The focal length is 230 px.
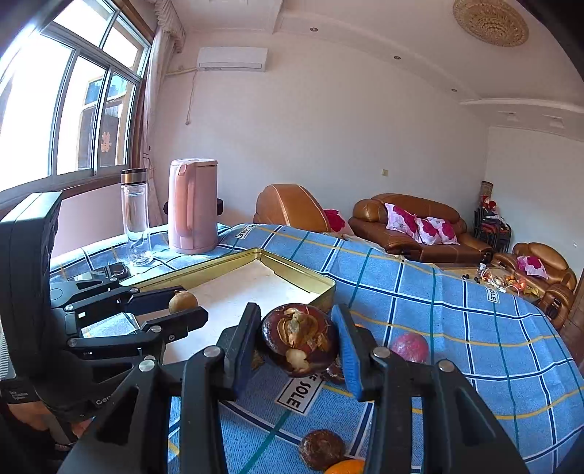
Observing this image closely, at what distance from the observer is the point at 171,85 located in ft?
5.774

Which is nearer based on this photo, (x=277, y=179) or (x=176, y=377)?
(x=176, y=377)

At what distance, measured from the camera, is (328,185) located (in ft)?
8.540

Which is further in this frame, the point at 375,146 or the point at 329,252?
the point at 375,146

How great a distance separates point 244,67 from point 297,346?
2.756m

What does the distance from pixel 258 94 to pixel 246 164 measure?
854mm

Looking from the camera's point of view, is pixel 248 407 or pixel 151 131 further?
pixel 151 131

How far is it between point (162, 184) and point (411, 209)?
3078 millimetres

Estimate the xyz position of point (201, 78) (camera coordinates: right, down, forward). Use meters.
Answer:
(-1.064, -1.960, 1.820)

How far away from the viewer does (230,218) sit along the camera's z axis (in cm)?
252.7

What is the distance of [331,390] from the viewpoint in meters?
0.213

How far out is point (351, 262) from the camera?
0.453 m

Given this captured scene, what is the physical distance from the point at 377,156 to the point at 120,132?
2.994 m

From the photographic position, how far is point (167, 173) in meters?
2.176

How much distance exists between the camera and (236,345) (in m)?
0.080

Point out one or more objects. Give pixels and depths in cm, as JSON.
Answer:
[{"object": "dark mangosteen", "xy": [299, 339], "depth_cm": 9.2}]

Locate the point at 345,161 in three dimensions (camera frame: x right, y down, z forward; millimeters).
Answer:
(612, -1088, 2529)

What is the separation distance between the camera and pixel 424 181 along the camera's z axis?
9.181 ft
